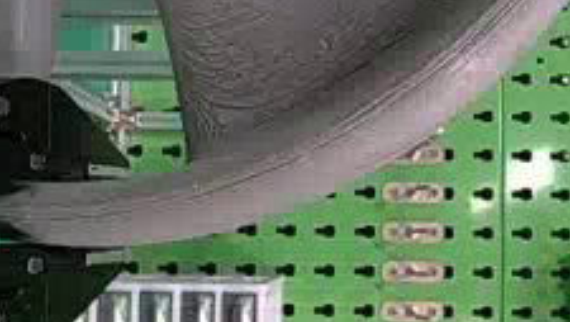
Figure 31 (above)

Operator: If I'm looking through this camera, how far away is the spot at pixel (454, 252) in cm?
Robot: 66.0
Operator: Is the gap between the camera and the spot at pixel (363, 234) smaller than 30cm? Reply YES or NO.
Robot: NO
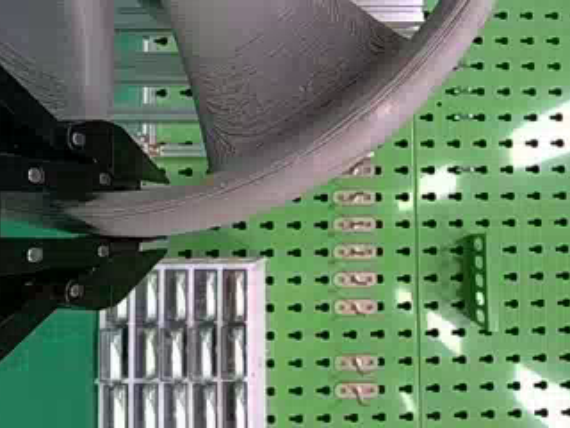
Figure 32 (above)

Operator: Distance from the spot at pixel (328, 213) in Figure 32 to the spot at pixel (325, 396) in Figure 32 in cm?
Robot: 33.1
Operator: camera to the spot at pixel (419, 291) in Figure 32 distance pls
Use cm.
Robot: 67.9
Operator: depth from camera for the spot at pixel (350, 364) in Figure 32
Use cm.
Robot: 68.3
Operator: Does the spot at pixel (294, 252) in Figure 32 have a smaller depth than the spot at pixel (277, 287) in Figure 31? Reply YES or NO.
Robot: NO
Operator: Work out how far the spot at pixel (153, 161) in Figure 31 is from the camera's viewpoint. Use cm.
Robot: 72.5
